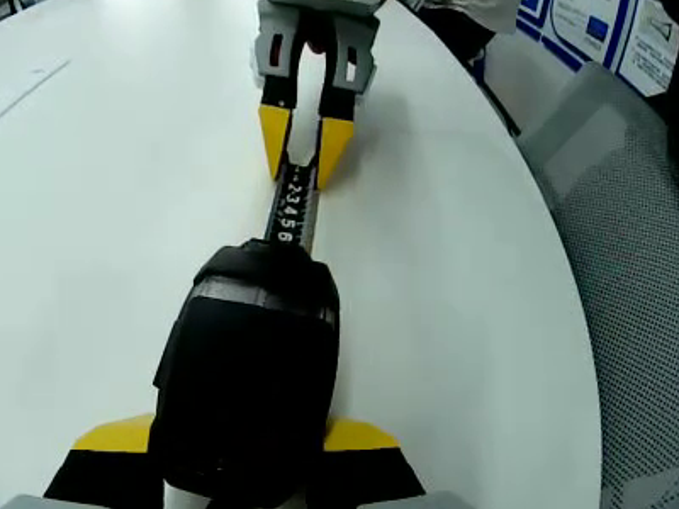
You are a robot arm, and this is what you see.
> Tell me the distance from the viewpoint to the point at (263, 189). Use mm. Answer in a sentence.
The depth of the point at (263, 189) is 234 mm.
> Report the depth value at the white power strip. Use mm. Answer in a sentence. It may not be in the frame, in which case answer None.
None
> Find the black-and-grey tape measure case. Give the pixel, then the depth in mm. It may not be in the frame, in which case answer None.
(246, 362), 78 mm
